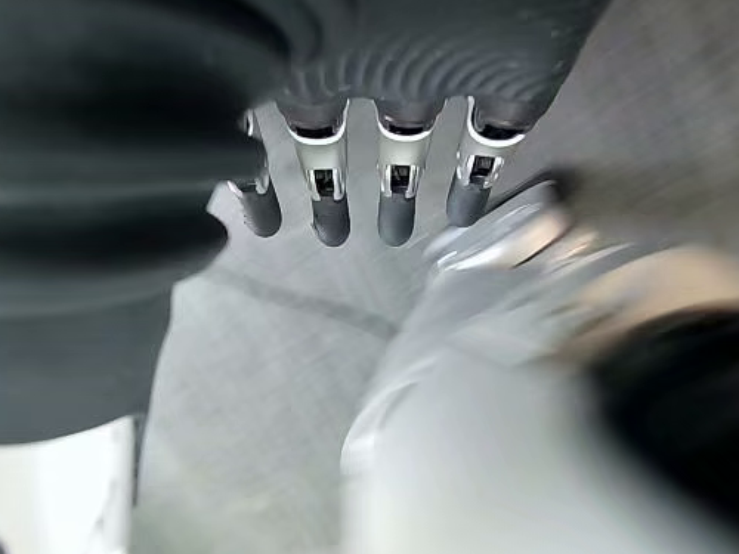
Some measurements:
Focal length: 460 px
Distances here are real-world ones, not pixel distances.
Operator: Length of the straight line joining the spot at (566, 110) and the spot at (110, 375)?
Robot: Somewhere around 22.8 inches.
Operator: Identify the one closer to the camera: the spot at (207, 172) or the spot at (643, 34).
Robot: That would be the spot at (207, 172).
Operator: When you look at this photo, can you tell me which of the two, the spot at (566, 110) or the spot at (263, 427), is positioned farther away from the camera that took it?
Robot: It would be the spot at (263, 427).
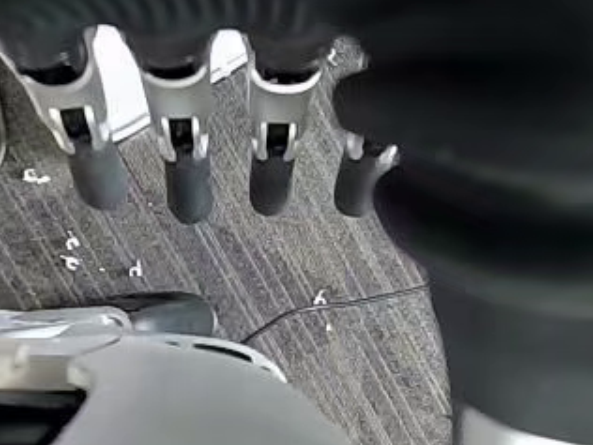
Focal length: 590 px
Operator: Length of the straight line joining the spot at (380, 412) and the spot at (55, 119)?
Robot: Somewhere around 24.1 inches.
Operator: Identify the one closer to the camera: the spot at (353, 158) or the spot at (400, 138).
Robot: That would be the spot at (400, 138).
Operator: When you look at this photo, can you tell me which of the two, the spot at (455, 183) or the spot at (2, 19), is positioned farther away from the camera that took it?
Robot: It would be the spot at (2, 19).
